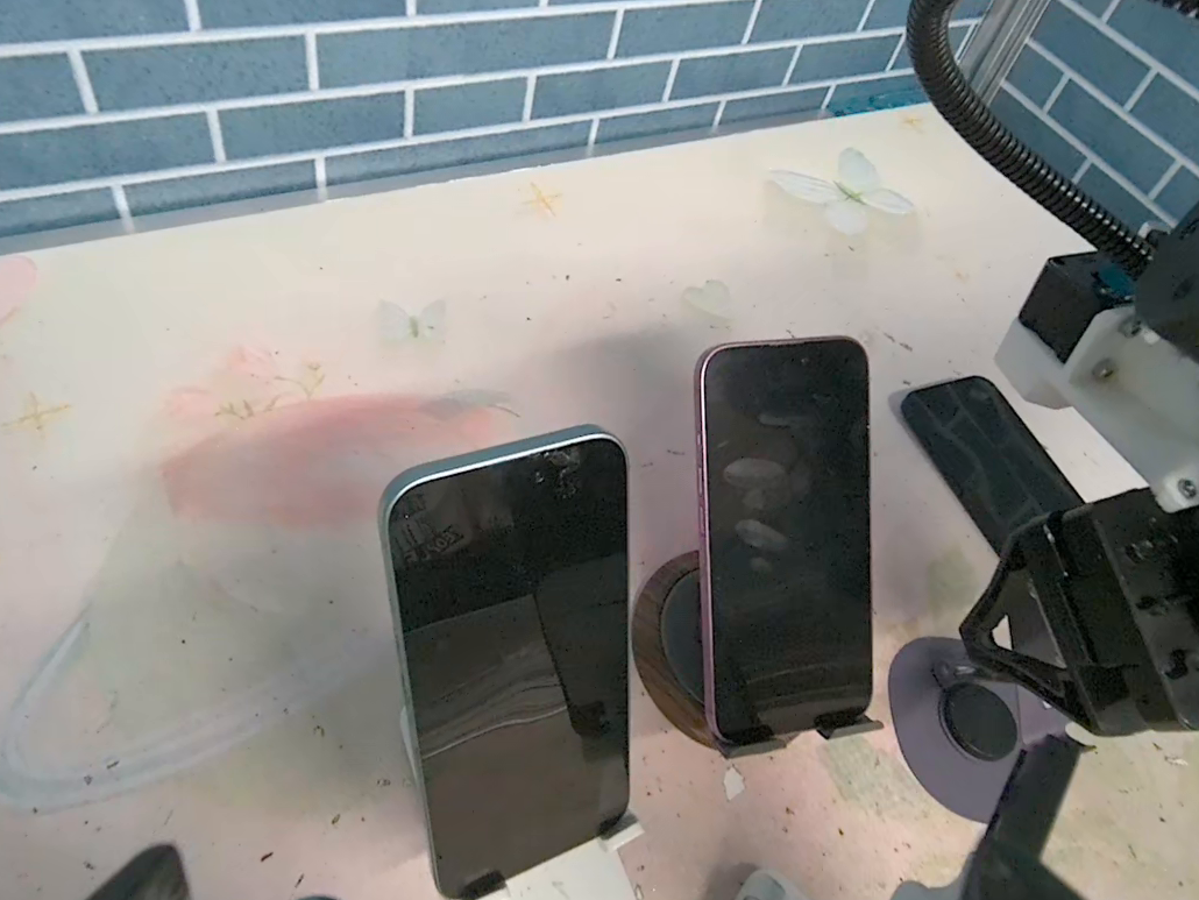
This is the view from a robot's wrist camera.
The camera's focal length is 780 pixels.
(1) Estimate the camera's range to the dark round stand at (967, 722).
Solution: 0.36 m
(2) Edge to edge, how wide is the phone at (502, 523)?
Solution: 0.07 m
